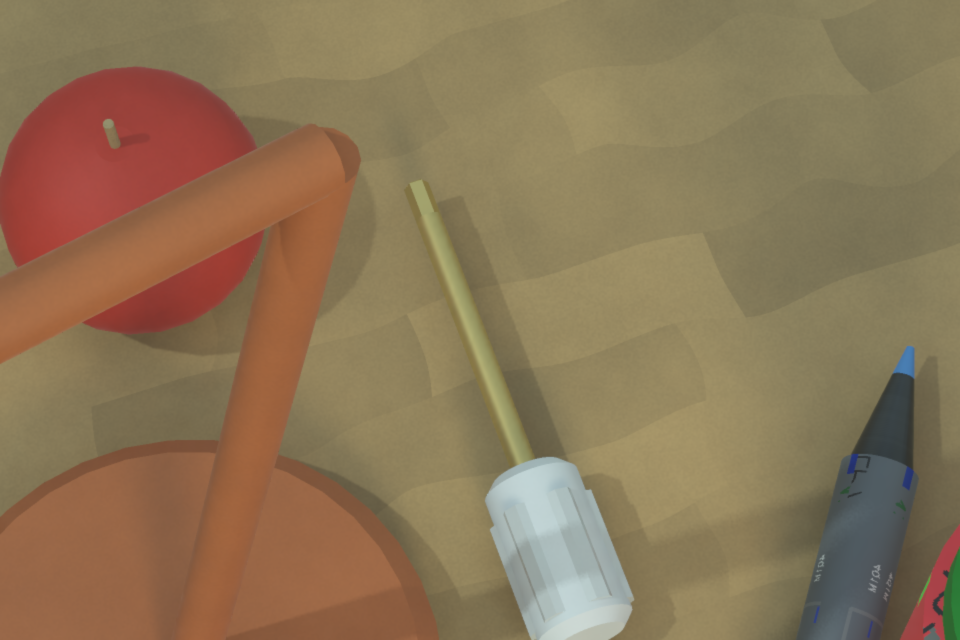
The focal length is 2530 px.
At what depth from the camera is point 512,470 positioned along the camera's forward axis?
23.49 inches

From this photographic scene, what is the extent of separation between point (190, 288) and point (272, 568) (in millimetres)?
69

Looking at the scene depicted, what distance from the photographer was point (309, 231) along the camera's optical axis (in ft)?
1.37

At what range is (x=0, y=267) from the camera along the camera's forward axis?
64.4 cm

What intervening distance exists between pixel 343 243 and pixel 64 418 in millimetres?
83

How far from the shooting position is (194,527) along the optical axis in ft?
1.96

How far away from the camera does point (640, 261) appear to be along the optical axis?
0.64 metres

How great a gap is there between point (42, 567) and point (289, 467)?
0.205 ft

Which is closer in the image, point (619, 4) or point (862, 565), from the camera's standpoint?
point (862, 565)

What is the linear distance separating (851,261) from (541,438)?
9.2 cm

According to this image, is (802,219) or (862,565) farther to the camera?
(802,219)

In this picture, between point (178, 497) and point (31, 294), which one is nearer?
point (31, 294)

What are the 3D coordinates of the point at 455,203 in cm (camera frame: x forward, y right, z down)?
(64.8, -0.6, -3.0)

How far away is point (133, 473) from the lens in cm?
60.2

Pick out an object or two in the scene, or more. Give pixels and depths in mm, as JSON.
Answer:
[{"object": "screwdriver", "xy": [533, 493], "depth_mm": 591}]

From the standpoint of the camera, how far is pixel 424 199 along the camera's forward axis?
632mm

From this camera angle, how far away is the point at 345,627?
586 millimetres

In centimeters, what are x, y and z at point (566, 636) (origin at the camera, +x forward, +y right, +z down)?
(58.2, 2.0, 7.3)
